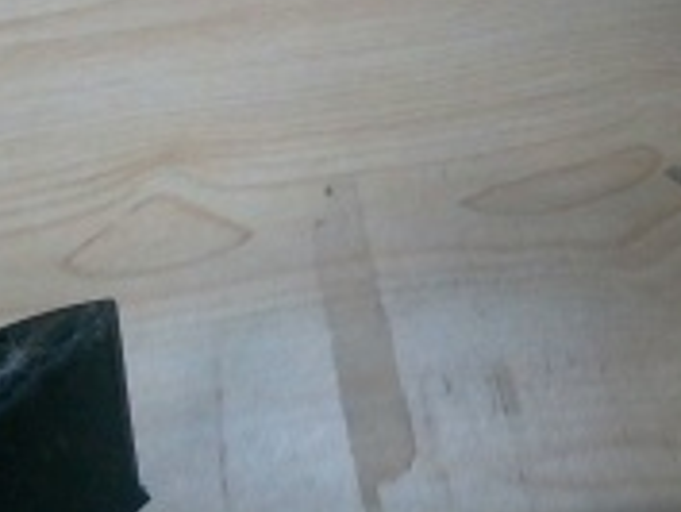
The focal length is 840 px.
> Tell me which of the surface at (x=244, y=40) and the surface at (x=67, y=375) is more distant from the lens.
the surface at (x=244, y=40)
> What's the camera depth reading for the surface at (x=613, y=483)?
about 11.9 cm
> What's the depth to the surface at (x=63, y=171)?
about 16.2 cm
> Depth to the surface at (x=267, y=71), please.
about 16.8 cm
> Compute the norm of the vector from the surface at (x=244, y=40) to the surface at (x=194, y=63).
about 1.1 cm
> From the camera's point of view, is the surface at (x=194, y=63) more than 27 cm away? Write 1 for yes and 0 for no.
0
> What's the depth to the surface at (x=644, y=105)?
about 15.3 cm
